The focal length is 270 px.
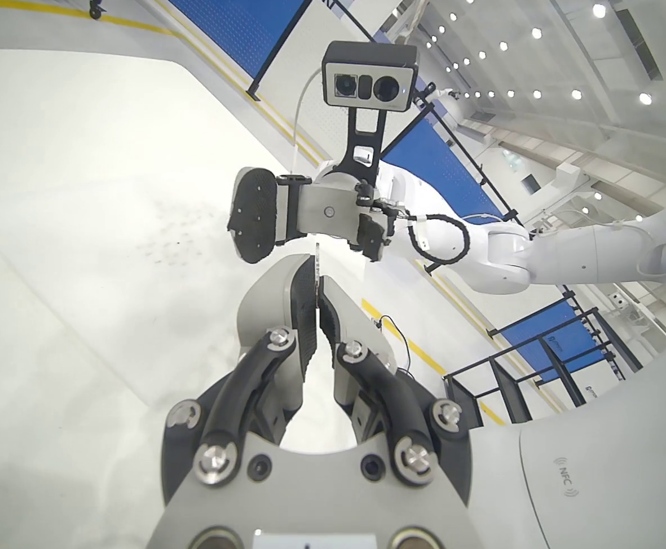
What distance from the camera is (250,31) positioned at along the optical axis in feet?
7.738

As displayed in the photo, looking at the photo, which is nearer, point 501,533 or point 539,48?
point 501,533

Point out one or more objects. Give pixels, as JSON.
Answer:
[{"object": "thin silver key", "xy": [317, 263]}]

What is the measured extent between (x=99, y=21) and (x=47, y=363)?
2553mm

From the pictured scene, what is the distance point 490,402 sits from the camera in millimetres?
2781

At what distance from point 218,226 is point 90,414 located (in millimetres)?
244

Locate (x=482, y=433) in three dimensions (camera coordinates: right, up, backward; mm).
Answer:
(211, -224, -370)

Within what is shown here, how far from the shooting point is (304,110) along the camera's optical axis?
2705mm

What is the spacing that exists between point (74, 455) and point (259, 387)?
178 mm

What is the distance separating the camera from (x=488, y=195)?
9.861ft

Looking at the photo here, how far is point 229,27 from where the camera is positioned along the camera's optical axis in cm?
235.0

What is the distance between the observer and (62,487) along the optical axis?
13.7 centimetres

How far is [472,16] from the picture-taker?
16.448 feet

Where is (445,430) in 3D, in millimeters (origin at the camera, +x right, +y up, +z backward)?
(31, -44, -74)

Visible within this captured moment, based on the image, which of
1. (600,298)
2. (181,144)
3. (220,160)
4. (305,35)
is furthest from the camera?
(600,298)

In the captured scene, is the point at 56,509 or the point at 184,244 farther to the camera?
the point at 184,244

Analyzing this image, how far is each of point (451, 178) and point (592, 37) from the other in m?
3.689

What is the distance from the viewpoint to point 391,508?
0.180ft
